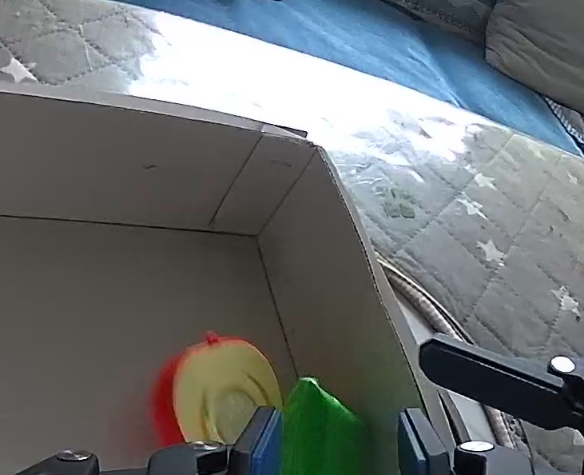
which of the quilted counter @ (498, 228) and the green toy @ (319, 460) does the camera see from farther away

quilted counter

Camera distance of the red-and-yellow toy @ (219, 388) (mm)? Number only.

207

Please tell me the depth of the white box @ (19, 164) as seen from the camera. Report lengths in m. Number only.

0.23

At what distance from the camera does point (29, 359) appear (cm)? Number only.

22

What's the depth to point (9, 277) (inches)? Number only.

9

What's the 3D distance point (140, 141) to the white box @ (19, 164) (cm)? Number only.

5

